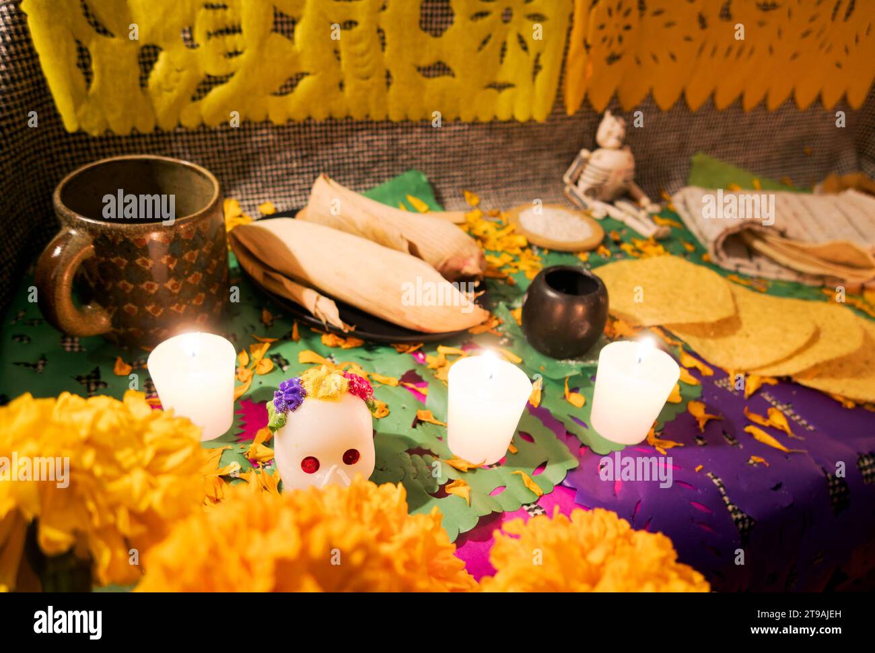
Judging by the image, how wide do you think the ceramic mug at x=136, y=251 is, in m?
0.120 m.
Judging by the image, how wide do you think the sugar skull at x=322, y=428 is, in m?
0.055 m.
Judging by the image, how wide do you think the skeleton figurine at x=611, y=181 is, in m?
0.060 m.
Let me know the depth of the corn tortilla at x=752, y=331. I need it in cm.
55.7 cm.
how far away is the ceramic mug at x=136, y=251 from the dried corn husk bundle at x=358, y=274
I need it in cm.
13.0 cm.
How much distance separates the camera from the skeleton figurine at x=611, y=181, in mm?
708 mm.
